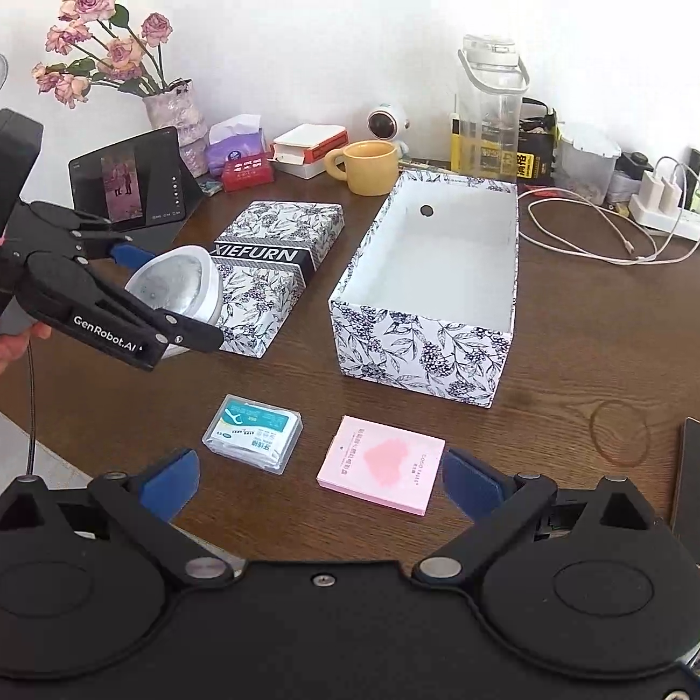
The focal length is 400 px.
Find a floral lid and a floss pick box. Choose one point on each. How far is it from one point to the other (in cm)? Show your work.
Floral lid: pixel (274, 259), depth ≈ 50.3 cm
Floss pick box: pixel (252, 434), depth ≈ 35.3 cm
Offset in the image plane ≈ 19.5 cm
Depth offset = 50.3 − 35.3 = 15.0 cm
Distance = √(offset in the image plane² + depth offset²) = √(19.5² + 15.0²) = 24.6 cm
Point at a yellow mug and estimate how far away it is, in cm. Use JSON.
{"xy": [371, 165], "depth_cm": 60.9}
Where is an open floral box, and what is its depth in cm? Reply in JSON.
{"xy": [414, 345], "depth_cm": 33.5}
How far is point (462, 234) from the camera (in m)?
0.52
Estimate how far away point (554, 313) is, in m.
0.42
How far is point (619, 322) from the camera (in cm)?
39.6
